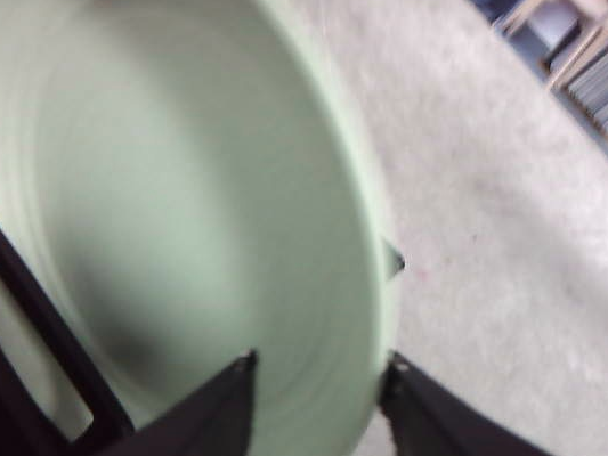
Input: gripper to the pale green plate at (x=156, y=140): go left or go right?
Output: Left
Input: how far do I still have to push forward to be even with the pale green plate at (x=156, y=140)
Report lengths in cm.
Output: 7.8 centimeters
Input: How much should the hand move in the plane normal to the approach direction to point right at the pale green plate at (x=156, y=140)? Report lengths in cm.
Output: 6.0 centimeters to the left and 4.8 centimeters up
